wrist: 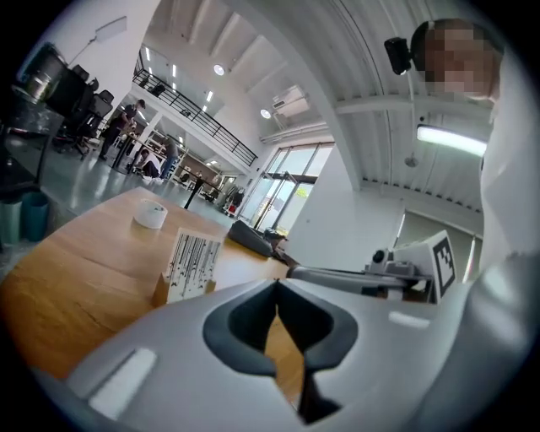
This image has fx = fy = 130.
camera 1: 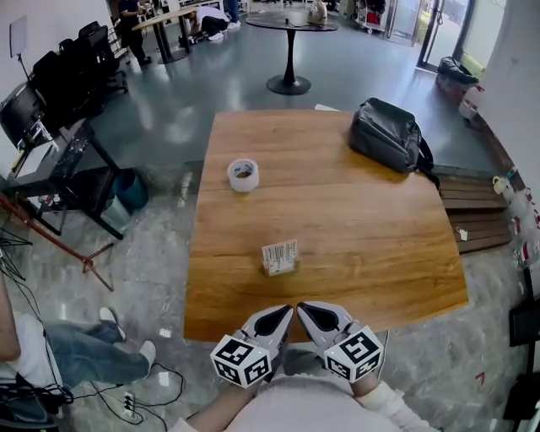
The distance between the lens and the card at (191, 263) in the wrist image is 0.18 m.
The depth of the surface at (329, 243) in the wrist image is 2.61 m.
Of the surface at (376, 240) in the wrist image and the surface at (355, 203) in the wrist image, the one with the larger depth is the surface at (355, 203) in the wrist image.
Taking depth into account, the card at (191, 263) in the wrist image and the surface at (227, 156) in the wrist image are 5.91 m apart.
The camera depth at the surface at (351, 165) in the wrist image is 2.08 m.
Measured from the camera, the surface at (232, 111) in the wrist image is 4.50 m away.
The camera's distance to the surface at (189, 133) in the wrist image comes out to 3.98 m.
